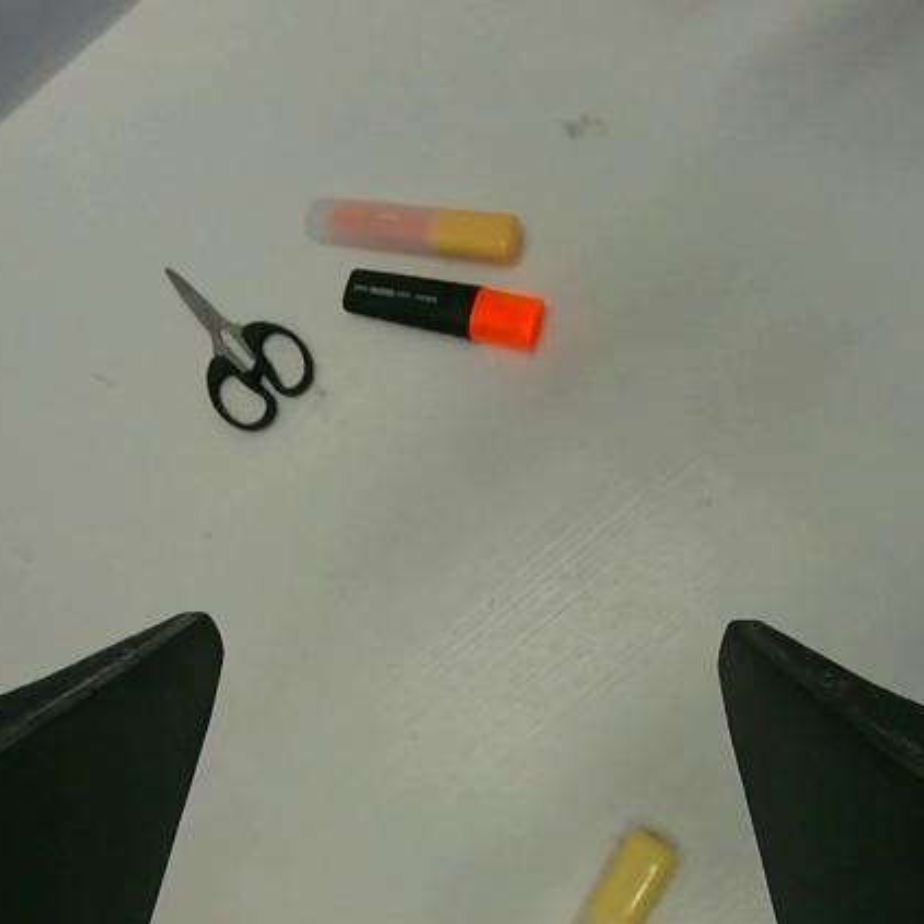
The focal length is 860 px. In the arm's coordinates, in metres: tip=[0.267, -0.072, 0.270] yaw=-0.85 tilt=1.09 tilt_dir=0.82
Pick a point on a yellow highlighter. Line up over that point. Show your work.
Yellow highlighter: at (636, 874)
Where the gripper would land: (595, 679)
Error right in the picture: about 0.018 m
Error up in the picture: about -0.085 m
Picture right, in the arm's axes = (cos(yaw), sin(yaw)) = (cos(-0.85), sin(-0.85)) = (0.660, -0.751)
Picture up, in the arm's axes = (-sin(yaw), cos(yaw)) = (0.751, 0.660)
Move = error right * picture right + error up * picture up = 0.018 * (0.660, -0.751) + (-0.085) * (0.751, 0.660) = (-0.052, -0.070) m
New position = tip + move = (0.267, -0.072) + (-0.052, -0.070) = (0.215, -0.142) m
Distance to move = sqrt((-0.052)^2 + (-0.070)^2) = 0.087 m
Lined up already (within 0.02 m)? 0.087 >= 0.02, so no
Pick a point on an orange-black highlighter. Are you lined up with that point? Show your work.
Orange-black highlighter: at (468, 311)
Where the gripper would land: (595, 679)
Error right in the picture: about -0.058 m
Error up in the picture: about 0.179 m
Picture right, in the arm's axes = (cos(yaw), sin(yaw)) = (cos(-0.85), sin(-0.85)) = (0.660, -0.751)
Picture up, in the arm's axes = (-sin(yaw), cos(yaw)) = (0.751, 0.660)
Move = error right * picture right + error up * picture up = -0.058 * (0.660, -0.751) + 0.179 * (0.751, 0.660) = (0.096, 0.162) m
New position = tip + move = (0.267, -0.072) + (0.096, 0.162) = (0.363, 0.090) m
Distance to move = sqrt(0.096^2 + 0.162^2) = 0.188 m
Lined up (within 0.02 m)? 0.188 >= 0.02, so no
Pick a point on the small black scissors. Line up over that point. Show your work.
Small black scissors: at (239, 348)
Where the gripper would land: (595, 679)
Error right in the picture: about -0.189 m
Error up in the picture: about 0.177 m
Picture right, in the arm's axes = (cos(yaw), sin(yaw)) = (cos(-0.85), sin(-0.85)) = (0.660, -0.751)
Picture up, in the arm's axes = (-sin(yaw), cos(yaw)) = (0.751, 0.660)
Move = error right * picture right + error up * picture up = -0.189 * (0.660, -0.751) + 0.177 * (0.751, 0.660) = (0.008, 0.259) m
New position = tip + move = (0.267, -0.072) + (0.008, 0.259) = (0.275, 0.187) m
Distance to move = sqrt(0.008^2 + 0.259^2) = 0.259 m
Lined up already (within 0.02 m)? 0.259 >= 0.02, so no
